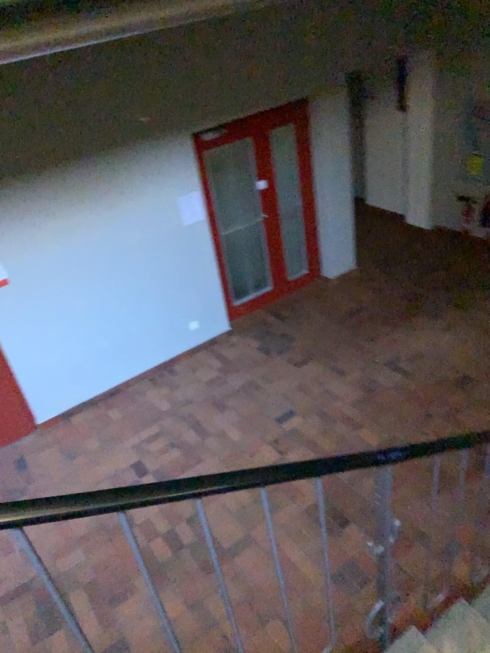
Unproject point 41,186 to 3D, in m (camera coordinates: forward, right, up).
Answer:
(4.32, -1.61, 1.06)

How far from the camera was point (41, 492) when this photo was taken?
4.43 m

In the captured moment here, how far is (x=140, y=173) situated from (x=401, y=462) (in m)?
3.22

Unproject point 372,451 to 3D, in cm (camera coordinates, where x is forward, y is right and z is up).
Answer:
(431, 102, -105)

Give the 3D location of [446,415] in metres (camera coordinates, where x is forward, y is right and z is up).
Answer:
(4.55, 1.70, -0.81)

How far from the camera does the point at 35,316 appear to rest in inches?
185

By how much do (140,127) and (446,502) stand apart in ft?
12.4

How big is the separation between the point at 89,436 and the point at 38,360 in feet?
2.72

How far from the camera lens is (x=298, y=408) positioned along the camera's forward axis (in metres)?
4.90

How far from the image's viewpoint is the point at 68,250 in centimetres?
464

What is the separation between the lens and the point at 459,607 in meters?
2.22

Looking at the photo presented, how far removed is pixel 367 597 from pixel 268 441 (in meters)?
1.58

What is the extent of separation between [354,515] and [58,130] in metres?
3.64

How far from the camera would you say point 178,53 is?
14.8 ft

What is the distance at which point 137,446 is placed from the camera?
4777mm

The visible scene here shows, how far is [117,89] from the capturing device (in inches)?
171

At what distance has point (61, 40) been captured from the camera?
7.87 feet

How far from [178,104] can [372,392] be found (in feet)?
10.1
